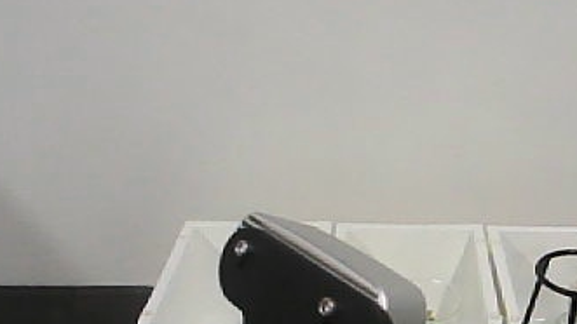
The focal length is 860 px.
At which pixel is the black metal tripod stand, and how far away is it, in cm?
(541, 276), 89.9 cm
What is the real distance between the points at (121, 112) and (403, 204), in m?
0.320
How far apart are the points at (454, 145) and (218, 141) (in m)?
0.253
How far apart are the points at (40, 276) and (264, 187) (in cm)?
29.1
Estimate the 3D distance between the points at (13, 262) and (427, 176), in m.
0.492
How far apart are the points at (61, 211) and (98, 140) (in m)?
0.102
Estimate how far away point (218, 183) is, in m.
0.946
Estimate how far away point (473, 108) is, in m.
0.911
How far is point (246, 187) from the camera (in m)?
0.945
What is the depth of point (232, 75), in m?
0.895
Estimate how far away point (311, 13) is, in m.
0.872
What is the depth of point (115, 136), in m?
0.925
